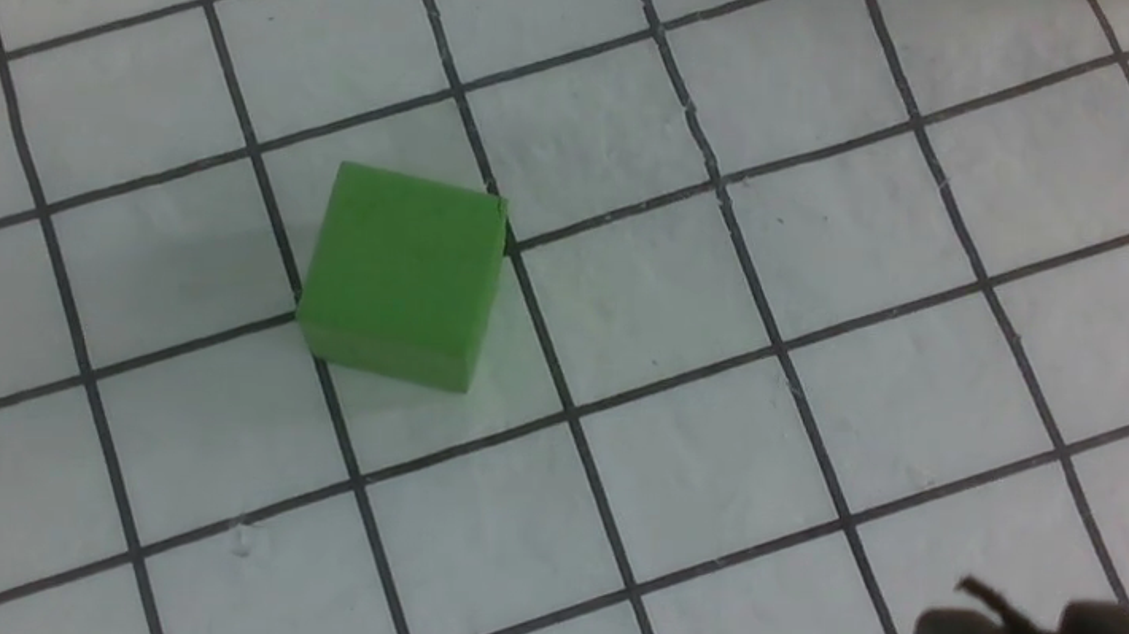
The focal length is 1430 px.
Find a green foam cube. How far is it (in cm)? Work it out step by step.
Location: (411, 247)
Endpoints: (314, 255), (492, 298)
Span in the image = √((492 − 314)² + (298 − 255)²) = 183 px
Real span ≈ 3.6 cm
Depth = focal length × real span ÷ span in the image = 1430 × 3.6 ÷ 183 = 28.1 cm
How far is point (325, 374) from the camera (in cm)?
31.1
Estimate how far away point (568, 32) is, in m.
0.337
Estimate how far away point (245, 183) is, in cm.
32.4
